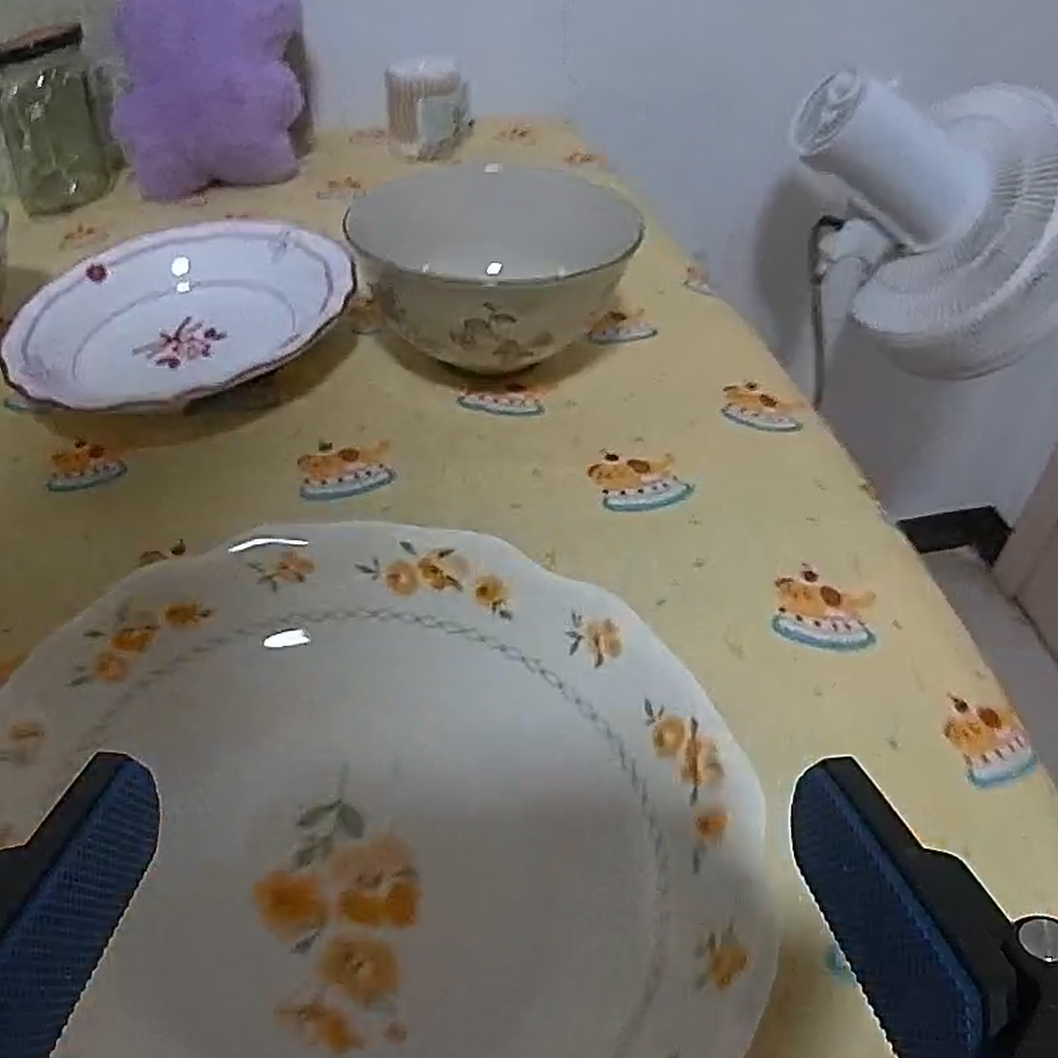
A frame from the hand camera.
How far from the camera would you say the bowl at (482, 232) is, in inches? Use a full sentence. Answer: From the viewpoint of this photo, the bowl at (482, 232) is 14.8 inches away.
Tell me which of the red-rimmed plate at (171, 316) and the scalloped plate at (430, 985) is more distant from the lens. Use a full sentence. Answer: Measured from the camera, the farther of the red-rimmed plate at (171, 316) and the scalloped plate at (430, 985) is the red-rimmed plate.
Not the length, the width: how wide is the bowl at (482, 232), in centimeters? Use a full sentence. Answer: Side to side, the width of the bowl at (482, 232) is about 9.8 centimeters.
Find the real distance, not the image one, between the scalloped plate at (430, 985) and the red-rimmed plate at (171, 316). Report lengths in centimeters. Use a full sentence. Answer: distance from the scalloped plate at (430, 985) to the red-rimmed plate at (171, 316) is roughly 34.8 centimeters
